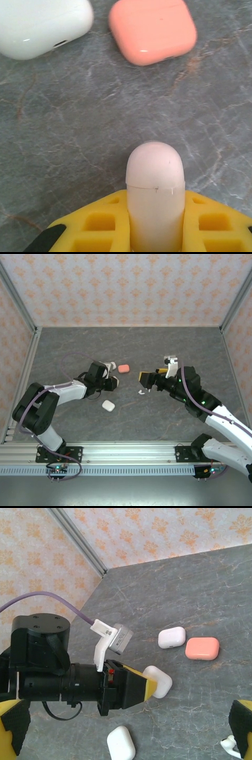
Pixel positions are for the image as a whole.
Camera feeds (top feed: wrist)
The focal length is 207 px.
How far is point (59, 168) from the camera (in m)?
0.117
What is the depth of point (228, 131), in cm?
16.6
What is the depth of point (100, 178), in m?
0.124
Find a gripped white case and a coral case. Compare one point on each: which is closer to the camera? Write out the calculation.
Gripped white case: pixel (155, 178), depth ≈ 6.6 cm
Coral case: pixel (152, 29), depth ≈ 13.2 cm
Comparison: 6.6 < 13.2
Closer: gripped white case
